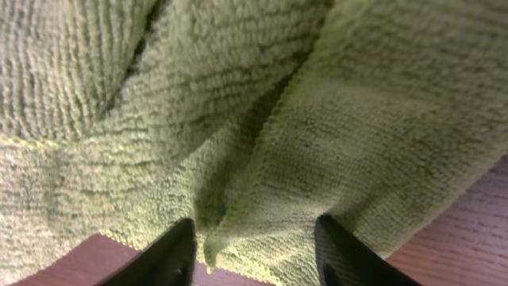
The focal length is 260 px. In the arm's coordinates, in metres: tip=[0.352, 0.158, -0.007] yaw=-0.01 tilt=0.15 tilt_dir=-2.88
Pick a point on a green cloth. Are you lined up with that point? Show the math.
Green cloth: pixel (248, 115)
Spot straight below the gripper: (251, 235)
Offset right in the image ≈ -0.001 m
Offset up in the image ≈ 0.047 m
Image right, in the arm's axes = (cos(yaw), sin(yaw)) = (cos(-0.01), sin(-0.01)) = (1.000, -0.010)
Image up, in the arm's axes = (-sin(yaw), cos(yaw)) = (0.010, 1.000)
Move = offset right · image right + offset up · image up = -0.001 · (1.000, -0.010) + 0.047 · (0.010, 1.000) = (-0.001, 0.047) m
Target = tip + move = (0.352, 0.158) + (-0.001, 0.047) = (0.351, 0.205) m
Distance to move = √((-0.001)² + 0.047²) = 0.047 m
Lined up (within 0.02 m)? 0.047 ≥ 0.02, so no
